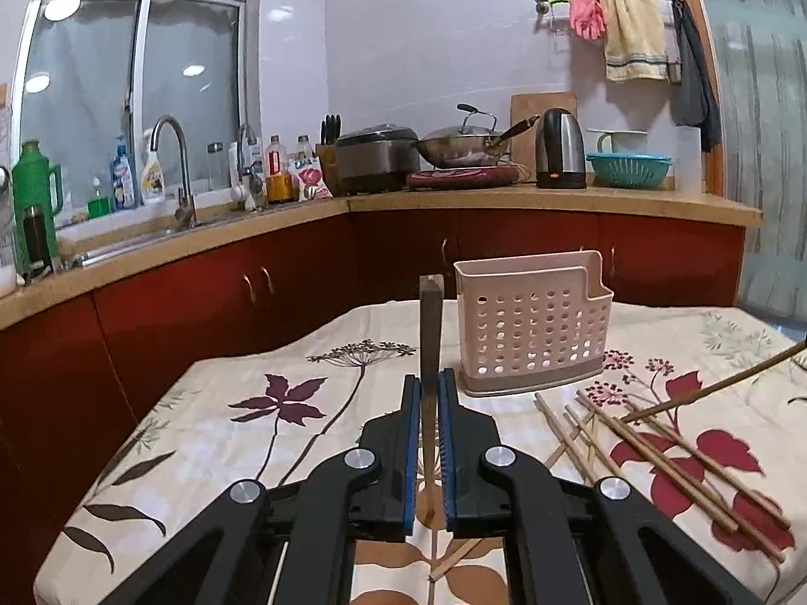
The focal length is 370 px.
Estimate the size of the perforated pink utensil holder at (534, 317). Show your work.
Physical size ≈ 15.9 cm
Opposite edges: (530, 255), (540, 388)
Size in pixels = sqrt((540 - 530)^2 + (388 - 255)^2) = 133 px
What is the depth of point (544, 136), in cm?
90.8
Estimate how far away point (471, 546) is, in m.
0.224
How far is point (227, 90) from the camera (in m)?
1.332
